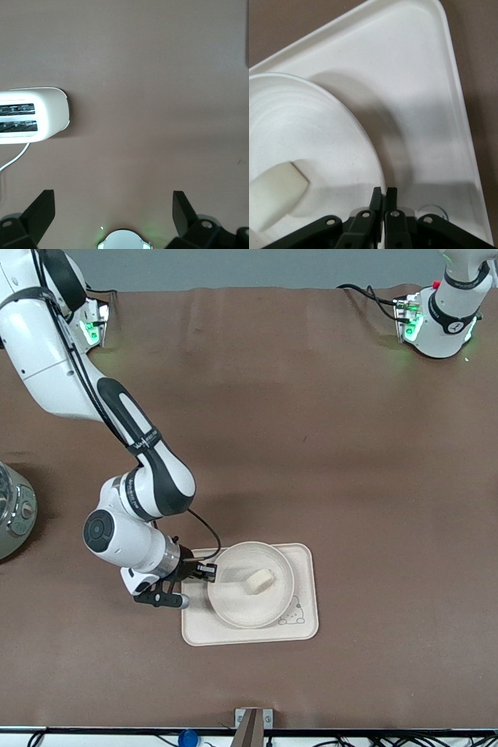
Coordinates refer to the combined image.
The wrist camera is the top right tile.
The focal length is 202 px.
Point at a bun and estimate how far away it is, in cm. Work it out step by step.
Location: (270, 195)
Opposite edges: (255, 179), (287, 213)
Apparent size = sqrt((287 - 255)**2 + (213 - 179)**2) = 47 px
Physical size ~ 4.1 cm
Depth = focal length * physical size / apparent size = 202 * 4.1 / 47 = 17.6 cm
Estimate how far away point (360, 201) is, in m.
0.173
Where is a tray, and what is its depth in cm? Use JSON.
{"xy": [428, 103], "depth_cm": 14.6}
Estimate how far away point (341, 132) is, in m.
0.169
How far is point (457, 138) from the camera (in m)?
0.142
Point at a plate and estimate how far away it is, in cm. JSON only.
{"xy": [299, 130], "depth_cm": 18.5}
